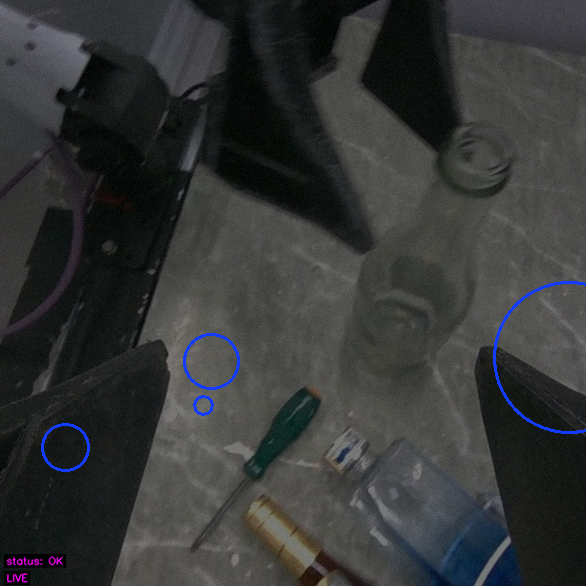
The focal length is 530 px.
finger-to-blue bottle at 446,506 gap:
30 cm
